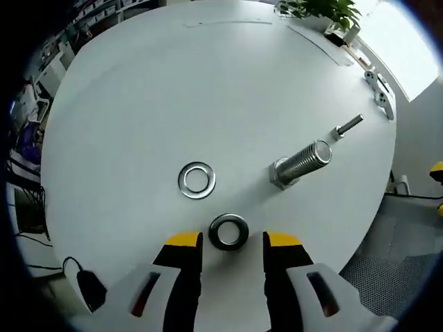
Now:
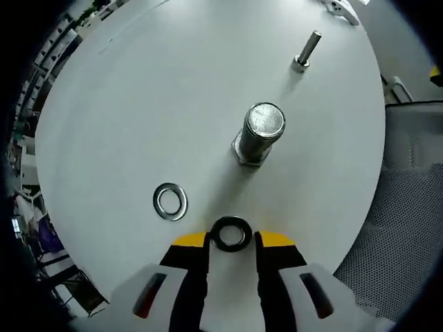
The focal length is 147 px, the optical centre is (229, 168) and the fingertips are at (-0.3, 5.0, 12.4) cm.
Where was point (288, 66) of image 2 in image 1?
[328, 131]
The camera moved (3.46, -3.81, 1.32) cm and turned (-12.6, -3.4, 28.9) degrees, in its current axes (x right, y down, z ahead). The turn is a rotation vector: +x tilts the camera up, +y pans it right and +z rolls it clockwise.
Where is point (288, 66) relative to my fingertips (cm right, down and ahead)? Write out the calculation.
Match in image 1: (328, 131)
Lens distortion: noticeable, but triangulation still works here
With the camera's turn undone = (328, 131) rotated by (12.6, 3.4, -28.9) degrees = (310, 37)
Shift in y = 37 - 66 = -29 px
Pixels from centre = 37 - 168 = -131 px
Depth = (focal length · move down - pixels from centre · move ahead) / shift = (147 · (-3.81) - (-131) · 1.32) / (-29) = (-560.07 - (-172.92)) / (-29) = -387.15 / (-29) = 13.3 cm
Right of the camera ≈ 6.9 cm
Down from the camera ≈ -12.1 cm
Offset = (right, down, depth) - fingertips = (6.9, -12.1, 13.3) - (-0.3, 5.0, 12.4) = (7.2, -17.1, 0.9) cm
Between the fingers? no
